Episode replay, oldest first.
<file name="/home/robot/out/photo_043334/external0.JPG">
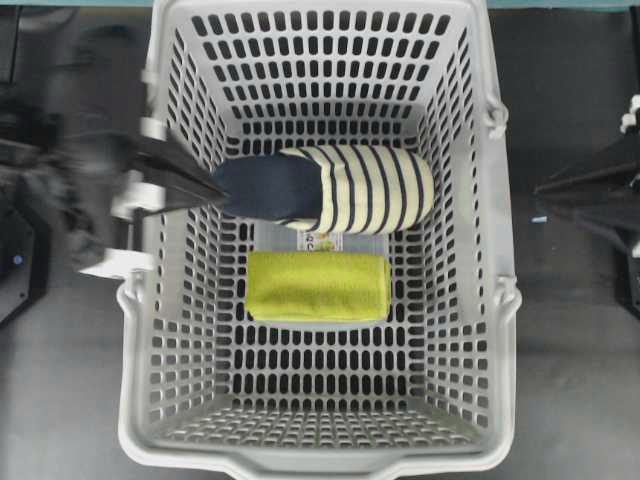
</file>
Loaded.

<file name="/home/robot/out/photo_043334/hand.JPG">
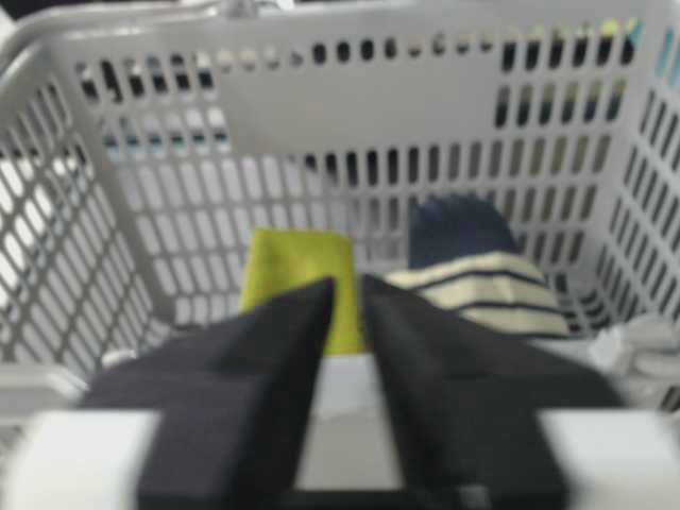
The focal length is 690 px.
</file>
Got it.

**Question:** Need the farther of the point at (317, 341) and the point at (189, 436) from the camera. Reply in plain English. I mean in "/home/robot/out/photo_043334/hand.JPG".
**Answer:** The point at (317, 341) is the more distant one.

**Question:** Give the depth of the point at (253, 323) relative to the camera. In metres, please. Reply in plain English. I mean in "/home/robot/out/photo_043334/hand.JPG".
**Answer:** Its depth is about 0.110 meters.

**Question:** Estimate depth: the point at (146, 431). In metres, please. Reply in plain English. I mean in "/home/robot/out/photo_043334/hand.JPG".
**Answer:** 0.070 meters or so.

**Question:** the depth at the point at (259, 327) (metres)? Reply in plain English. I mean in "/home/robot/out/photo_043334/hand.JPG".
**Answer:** I'd say 0.107 meters.

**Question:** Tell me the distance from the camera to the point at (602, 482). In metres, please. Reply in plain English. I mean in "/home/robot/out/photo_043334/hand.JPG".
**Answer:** Roughly 0.065 meters from the viewpoint.

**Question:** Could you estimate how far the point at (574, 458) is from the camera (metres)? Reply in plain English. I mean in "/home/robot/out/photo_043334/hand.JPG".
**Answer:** 0.068 meters.

